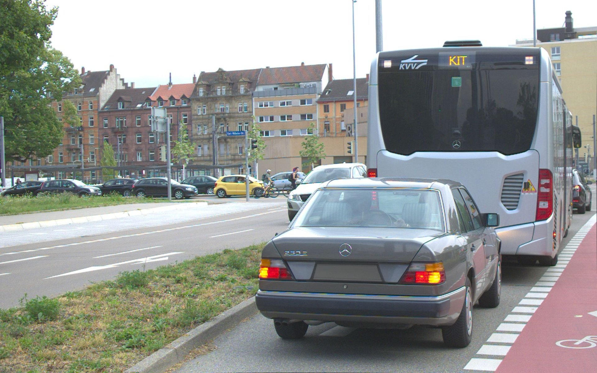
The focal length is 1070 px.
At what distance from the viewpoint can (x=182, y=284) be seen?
532 inches

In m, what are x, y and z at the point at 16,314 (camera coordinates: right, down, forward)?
(-2.79, 1.30, 10.59)

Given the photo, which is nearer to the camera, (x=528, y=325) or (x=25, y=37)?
(x=528, y=325)

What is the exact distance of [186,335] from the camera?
369 inches

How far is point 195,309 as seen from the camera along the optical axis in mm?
9885

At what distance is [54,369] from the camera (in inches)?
298

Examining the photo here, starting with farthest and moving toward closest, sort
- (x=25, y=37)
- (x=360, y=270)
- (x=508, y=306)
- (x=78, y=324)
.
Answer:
(x=25, y=37), (x=508, y=306), (x=78, y=324), (x=360, y=270)

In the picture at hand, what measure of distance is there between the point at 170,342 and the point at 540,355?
3.09 meters

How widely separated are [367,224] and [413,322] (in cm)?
227

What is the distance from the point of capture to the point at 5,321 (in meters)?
10.3

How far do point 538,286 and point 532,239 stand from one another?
69 centimetres

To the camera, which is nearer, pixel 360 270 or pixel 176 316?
pixel 360 270

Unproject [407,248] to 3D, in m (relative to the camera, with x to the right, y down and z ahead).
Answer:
(0.85, 0.50, 8.18)

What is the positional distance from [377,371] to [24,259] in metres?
13.2

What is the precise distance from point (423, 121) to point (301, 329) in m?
5.84

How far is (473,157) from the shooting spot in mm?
14168

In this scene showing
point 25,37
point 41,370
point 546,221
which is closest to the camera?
point 41,370

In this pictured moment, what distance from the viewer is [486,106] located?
1409 cm

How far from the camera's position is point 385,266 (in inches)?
325

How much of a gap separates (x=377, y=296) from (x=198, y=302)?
397 centimetres

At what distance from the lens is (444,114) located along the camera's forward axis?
1426 centimetres

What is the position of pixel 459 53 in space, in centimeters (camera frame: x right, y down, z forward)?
(217, -171, 1418)

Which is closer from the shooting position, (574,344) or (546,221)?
(574,344)
